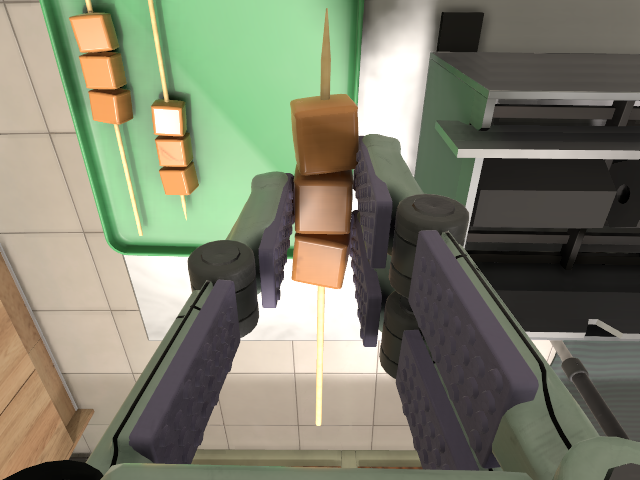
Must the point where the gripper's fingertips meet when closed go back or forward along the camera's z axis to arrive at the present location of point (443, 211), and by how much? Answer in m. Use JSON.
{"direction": "back", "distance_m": 0.044}

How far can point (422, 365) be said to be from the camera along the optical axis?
0.288ft

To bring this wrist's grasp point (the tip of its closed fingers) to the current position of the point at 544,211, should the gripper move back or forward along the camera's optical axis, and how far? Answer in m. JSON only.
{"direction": "forward", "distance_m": 0.071}

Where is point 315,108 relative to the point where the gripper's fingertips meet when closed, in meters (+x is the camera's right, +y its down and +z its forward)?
(-0.002, -0.033, -0.007)

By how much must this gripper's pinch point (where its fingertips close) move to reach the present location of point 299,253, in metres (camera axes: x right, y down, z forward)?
(-0.008, 0.010, 0.019)

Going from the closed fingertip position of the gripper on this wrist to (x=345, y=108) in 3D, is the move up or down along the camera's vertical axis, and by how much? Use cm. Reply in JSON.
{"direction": "up", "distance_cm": 3.3}

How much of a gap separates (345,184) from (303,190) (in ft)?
0.044

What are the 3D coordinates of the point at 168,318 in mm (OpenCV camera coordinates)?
(-142, 74, 402)

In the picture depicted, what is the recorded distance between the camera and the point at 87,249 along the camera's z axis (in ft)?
4.323

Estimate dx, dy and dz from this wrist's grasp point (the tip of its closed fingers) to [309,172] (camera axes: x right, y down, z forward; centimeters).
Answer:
(-0.4, -1.6, 0.1)

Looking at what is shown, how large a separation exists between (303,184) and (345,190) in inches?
0.53

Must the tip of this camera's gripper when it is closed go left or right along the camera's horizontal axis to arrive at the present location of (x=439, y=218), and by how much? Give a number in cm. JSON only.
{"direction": "right", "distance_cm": 2.3}

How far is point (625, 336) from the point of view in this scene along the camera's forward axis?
18.5cm

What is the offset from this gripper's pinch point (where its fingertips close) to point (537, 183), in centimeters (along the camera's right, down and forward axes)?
(10.0, -2.1, 6.8)

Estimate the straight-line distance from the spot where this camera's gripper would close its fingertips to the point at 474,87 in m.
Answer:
0.085

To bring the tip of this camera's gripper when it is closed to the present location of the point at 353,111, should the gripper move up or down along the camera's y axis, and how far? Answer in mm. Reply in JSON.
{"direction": "up", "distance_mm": 32}

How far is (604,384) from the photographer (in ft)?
5.170

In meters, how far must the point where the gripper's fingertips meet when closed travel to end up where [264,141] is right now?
0.195

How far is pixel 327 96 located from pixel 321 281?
6.3cm

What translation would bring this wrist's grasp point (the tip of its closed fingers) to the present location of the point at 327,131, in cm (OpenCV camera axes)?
(0.1, -2.7, -0.5)
